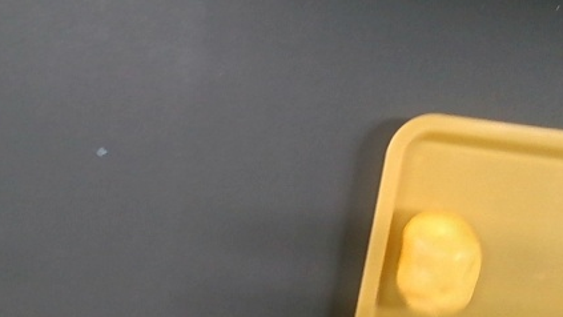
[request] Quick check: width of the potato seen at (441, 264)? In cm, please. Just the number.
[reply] 6.4
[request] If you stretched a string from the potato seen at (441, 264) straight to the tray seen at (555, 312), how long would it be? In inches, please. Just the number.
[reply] 6.0
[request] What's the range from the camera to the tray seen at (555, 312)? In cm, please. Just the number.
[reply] 47.5
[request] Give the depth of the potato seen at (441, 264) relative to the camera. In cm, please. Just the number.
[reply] 42.0
